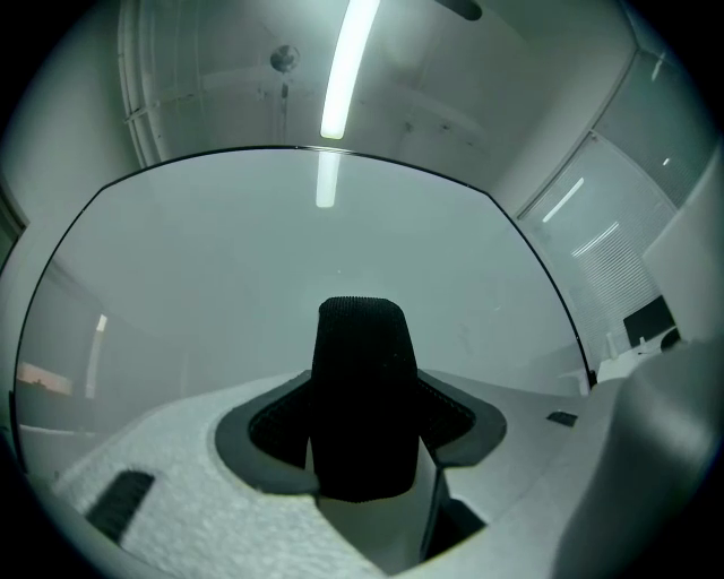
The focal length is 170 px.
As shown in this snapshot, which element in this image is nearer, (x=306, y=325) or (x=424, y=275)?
(x=306, y=325)

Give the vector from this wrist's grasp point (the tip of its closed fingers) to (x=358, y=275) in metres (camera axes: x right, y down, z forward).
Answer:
(-0.012, -0.065, 0.034)

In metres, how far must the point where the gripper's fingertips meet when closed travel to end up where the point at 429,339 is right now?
0.051

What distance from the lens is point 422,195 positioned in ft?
0.886

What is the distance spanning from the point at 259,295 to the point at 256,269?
0.081 feet

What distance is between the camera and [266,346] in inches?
3.87

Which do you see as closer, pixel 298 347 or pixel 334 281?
pixel 298 347

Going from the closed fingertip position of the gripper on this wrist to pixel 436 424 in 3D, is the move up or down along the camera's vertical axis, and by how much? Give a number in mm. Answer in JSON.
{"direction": "down", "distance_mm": 21}

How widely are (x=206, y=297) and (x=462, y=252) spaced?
27.6 cm

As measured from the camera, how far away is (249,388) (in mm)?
85

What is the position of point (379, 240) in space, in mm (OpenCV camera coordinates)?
(18, -51, 174)

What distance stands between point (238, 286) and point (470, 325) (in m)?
0.204

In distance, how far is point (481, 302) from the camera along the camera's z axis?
167 mm

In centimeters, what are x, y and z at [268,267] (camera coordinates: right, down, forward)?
(-7.6, -1.7, 12.7)

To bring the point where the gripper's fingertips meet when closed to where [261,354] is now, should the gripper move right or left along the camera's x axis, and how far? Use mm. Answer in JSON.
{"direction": "left", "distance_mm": 72}

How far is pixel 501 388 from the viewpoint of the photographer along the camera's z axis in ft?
0.391

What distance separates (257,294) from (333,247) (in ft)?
0.254

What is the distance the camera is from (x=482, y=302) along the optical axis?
0.550 ft

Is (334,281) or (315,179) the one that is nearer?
(334,281)

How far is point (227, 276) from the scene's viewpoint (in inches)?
4.50

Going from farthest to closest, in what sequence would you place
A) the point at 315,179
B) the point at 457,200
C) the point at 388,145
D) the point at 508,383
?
the point at 388,145
the point at 457,200
the point at 315,179
the point at 508,383

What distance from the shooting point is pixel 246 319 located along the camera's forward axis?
10.3 cm

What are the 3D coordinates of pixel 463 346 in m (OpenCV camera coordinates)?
(0.088, 0.051, 0.133)

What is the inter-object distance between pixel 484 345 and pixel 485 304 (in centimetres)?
5.1

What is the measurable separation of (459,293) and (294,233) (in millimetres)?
177

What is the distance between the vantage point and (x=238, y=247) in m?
0.130

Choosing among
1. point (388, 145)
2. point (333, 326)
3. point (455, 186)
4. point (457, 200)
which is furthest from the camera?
point (388, 145)
